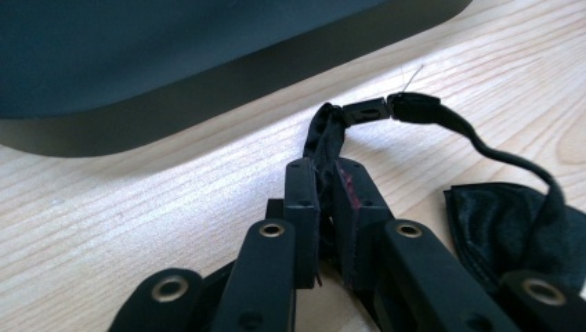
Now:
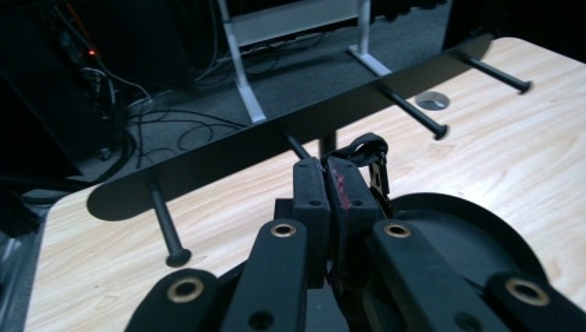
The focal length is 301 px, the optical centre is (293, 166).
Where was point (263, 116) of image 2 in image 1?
out of view
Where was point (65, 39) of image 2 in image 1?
out of view
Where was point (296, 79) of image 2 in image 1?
out of view
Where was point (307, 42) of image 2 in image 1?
out of view
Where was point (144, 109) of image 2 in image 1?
out of view
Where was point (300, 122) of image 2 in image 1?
moved
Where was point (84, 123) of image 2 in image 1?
out of view
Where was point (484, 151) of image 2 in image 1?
out of view
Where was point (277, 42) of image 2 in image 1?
out of view
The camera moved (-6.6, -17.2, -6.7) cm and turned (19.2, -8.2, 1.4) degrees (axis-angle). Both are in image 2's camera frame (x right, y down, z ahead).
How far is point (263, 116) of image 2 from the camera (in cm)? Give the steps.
Match in image 1: out of view, so can't triangulate
Estimated depth ≈ 146.1 cm
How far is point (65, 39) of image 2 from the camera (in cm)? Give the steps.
Match in image 1: out of view, so can't triangulate
Estimated depth ≈ 138.9 cm
